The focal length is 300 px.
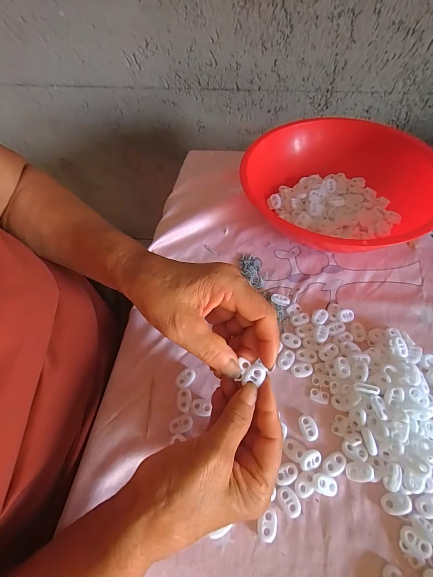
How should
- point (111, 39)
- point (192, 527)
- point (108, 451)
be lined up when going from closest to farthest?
1. point (192, 527)
2. point (108, 451)
3. point (111, 39)

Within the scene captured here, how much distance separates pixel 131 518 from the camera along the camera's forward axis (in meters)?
0.188

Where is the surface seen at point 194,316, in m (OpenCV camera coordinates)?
(-0.016, 0.021, 0.222)

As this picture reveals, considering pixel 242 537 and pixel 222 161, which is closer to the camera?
pixel 242 537

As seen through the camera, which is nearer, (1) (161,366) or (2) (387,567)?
(2) (387,567)

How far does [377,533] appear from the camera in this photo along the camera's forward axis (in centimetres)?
23.6

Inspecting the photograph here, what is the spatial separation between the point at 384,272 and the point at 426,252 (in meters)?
0.071

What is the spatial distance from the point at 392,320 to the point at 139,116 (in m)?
0.690

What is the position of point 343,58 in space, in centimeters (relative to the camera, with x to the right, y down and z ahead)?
(24.0, -43.3, 55.4)

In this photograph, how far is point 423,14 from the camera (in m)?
0.487

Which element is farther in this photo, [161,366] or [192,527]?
[161,366]

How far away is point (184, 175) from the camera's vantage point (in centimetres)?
49.1

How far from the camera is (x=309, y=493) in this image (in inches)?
9.80

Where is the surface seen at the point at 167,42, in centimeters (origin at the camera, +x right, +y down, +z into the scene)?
(-9.3, -47.1, 57.1)

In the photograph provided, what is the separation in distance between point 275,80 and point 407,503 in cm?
69.7

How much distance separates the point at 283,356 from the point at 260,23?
23.03 inches

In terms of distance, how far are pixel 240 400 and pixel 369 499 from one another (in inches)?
5.80

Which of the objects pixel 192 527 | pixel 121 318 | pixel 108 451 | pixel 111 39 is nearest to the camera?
pixel 192 527

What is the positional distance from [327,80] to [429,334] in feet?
1.764

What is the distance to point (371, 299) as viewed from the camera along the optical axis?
35.0 centimetres

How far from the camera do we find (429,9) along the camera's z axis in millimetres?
480

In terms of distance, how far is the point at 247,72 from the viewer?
0.592m

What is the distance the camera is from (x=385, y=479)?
0.819 ft
